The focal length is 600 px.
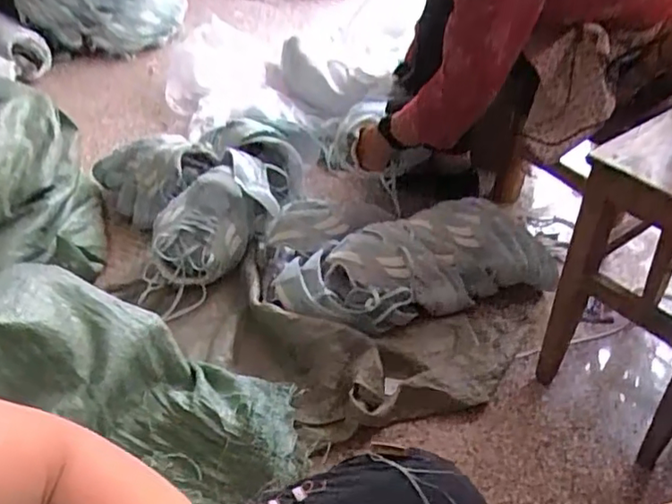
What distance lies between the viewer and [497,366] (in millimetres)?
959

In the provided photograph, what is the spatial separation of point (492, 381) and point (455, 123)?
430 millimetres

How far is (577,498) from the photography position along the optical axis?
81.3 centimetres

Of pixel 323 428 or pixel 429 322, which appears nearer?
pixel 323 428

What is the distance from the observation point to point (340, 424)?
0.90m

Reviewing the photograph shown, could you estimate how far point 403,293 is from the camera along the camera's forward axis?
1.03m

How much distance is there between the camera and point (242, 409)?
0.82 metres

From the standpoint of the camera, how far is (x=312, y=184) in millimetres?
1495

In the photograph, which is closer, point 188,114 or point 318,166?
point 318,166

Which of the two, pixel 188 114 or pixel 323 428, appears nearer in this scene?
pixel 323 428

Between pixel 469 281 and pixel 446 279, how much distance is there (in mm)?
94

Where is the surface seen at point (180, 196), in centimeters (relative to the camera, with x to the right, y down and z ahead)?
(-30.6, -10.8, 122.1)

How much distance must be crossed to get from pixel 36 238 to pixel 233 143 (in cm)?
43.3

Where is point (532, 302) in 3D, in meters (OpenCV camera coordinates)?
(0.366, 0.093, 1.094)

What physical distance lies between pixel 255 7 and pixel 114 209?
134.8cm

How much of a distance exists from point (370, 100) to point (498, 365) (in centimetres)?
60.6

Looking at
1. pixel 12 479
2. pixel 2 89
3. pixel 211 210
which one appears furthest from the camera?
pixel 2 89

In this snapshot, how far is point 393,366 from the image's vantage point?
3.123 ft

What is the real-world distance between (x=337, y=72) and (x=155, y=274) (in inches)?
27.62

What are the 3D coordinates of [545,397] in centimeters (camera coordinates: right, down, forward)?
(34.2, 23.7, 95.1)

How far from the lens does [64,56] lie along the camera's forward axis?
6.316 feet

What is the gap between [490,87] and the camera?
3.033ft

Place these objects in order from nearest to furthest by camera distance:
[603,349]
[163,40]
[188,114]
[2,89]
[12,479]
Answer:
1. [12,479]
2. [603,349]
3. [2,89]
4. [188,114]
5. [163,40]
